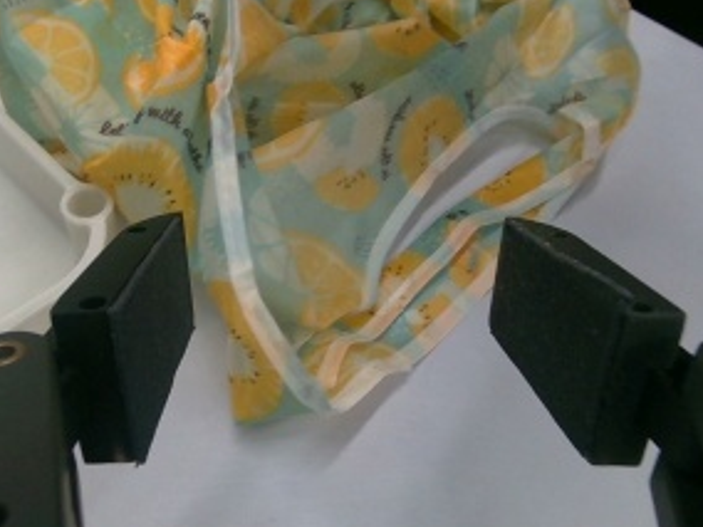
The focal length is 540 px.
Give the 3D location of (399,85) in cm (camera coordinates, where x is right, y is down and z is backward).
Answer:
(1.9, -7.2, -22.1)

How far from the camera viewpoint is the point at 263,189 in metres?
0.187

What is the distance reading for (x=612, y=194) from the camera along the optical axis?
0.954 feet

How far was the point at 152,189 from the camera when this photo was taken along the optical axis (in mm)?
168

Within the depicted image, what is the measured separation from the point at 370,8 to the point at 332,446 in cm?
18.3

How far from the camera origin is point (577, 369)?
0.293 feet

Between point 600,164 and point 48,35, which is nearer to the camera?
point 48,35

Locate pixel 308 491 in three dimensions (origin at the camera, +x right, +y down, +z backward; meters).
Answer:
(-0.015, 0.075, -0.176)

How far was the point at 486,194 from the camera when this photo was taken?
0.863 feet

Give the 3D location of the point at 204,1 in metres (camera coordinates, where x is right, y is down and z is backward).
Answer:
(-0.049, -0.087, -0.175)

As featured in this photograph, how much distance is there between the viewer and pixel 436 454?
193 mm

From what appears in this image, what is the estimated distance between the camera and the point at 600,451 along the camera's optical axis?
0.286ft

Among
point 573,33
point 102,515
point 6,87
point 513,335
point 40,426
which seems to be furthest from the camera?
point 573,33

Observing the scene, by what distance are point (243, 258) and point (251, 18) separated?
0.290 ft

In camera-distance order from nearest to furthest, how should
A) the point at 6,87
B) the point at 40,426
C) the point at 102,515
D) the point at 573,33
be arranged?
the point at 40,426 < the point at 102,515 < the point at 6,87 < the point at 573,33

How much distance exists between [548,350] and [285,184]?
126 millimetres

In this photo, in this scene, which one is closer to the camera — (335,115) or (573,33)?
(335,115)

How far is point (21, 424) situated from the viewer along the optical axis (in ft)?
0.189

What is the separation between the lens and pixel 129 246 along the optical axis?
0.295 feet

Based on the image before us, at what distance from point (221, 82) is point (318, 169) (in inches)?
1.98

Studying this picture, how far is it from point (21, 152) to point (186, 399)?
0.347 ft

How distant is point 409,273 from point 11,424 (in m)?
0.180

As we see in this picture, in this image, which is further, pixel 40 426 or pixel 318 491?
pixel 318 491
